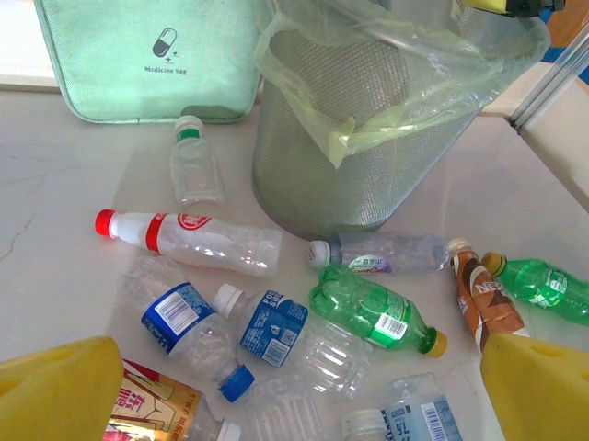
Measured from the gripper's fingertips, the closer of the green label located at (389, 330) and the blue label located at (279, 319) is the blue label.
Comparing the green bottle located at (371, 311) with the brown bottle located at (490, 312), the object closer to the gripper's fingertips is the green bottle.
